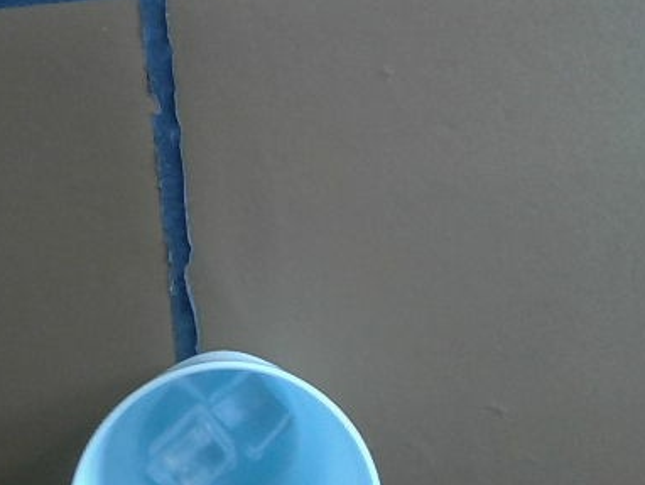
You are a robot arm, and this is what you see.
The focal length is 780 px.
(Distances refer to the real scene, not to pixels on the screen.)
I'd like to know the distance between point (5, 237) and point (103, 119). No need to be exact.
0.05 metres

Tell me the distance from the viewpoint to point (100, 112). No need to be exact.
0.27 metres

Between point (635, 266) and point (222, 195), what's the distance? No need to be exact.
0.15 metres

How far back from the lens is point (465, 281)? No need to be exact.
0.28 metres

